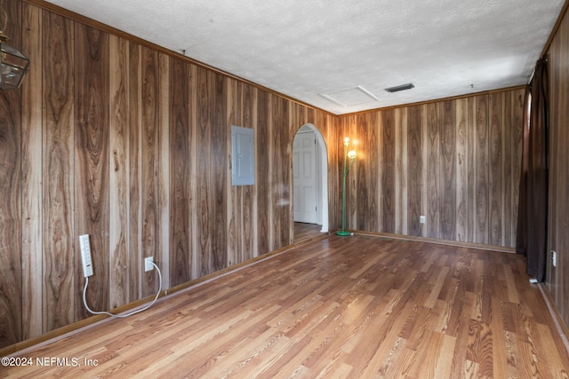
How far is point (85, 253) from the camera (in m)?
2.223
